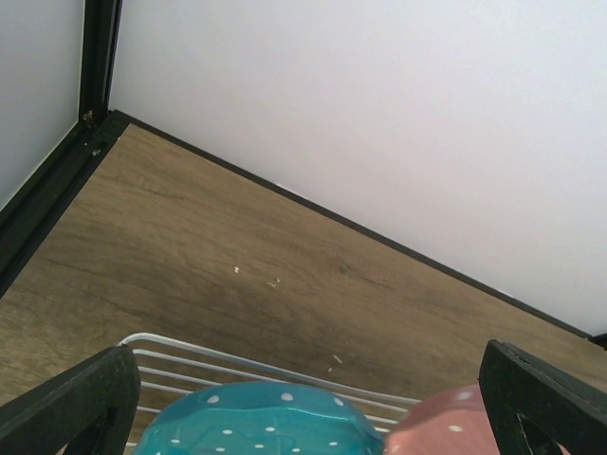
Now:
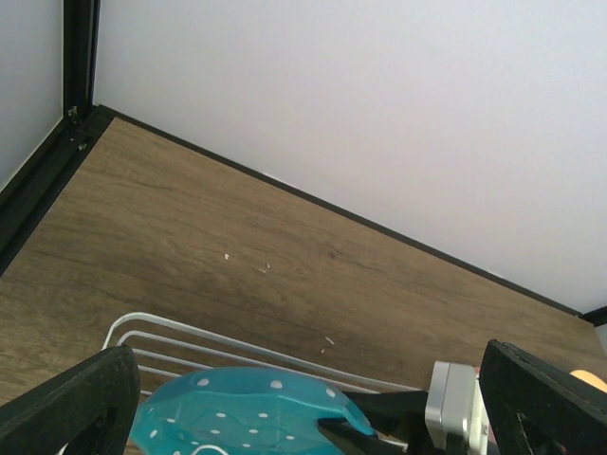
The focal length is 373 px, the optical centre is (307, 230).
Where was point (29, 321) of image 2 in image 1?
[37, 332]
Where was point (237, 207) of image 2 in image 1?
[249, 218]
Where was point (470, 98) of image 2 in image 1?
[491, 118]
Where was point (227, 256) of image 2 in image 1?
[237, 269]
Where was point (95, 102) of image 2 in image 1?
[110, 107]
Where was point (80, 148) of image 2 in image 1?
[94, 153]
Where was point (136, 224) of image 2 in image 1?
[147, 233]
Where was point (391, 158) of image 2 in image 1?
[406, 175]
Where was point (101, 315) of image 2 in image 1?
[108, 327]
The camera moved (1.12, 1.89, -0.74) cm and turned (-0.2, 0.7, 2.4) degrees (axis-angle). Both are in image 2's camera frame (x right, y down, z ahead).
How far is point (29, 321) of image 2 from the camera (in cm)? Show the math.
Match in image 1: (37, 332)
Lens distortion: small
With the camera's turn undone = (37, 332) rotated by (0.2, -0.7, -2.4) degrees = (35, 343)
Disparity in y = 343 - 321 = 22 px
Pixels from centre = 343 - 230 = 113 px
Depth = (focal length · move down - pixels from centre · move ahead) / disparity = (373 · 1.89 - 113 · (-0.74)) / 22 = (704.97 - (-83.62)) / 22 = 788.59 / 22 = 35.8 cm
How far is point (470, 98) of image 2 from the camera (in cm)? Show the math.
Match in image 1: (491, 118)
Lens distortion: small
With the camera's turn undone = (491, 118) rotated by (0.2, -0.7, -2.4) degrees = (481, 110)
Disparity in y = 110 - 98 = 12 px
Pixels from centre = 110 - 230 = -120 px
Depth = (focal length · move down - pixels from centre · move ahead) / disparity = (373 · 1.89 - (-120) · (-0.74)) / 12 = (704.97 - 88.8) / 12 = 616.17 / 12 = 51.3 cm
